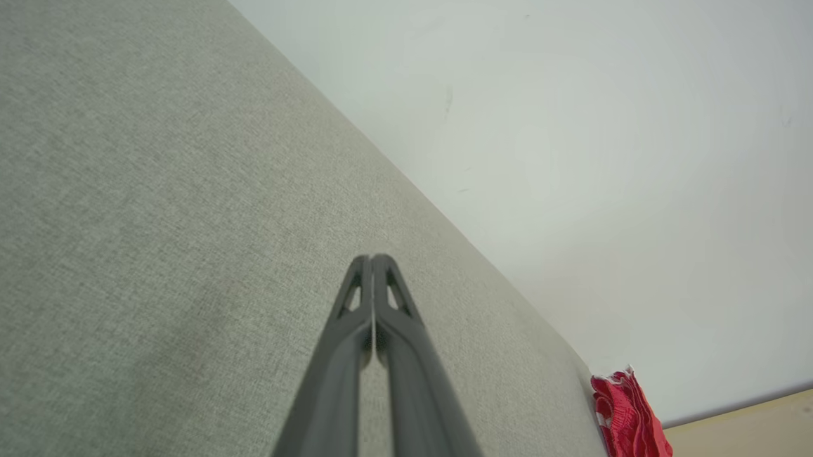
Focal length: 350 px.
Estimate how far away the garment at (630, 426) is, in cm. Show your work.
Real size ≈ 7.1 cm
Edges: (603, 435), (657, 418)
Apparent size = √((657 − 603)² + (435 − 418)²) = 57 px
Distance from the camera = focal length × real size / apparent size = 350 × 7.1 / 57 = 43.6 cm
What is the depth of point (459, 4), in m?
0.50
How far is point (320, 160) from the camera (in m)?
0.28
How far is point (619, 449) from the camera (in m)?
0.41
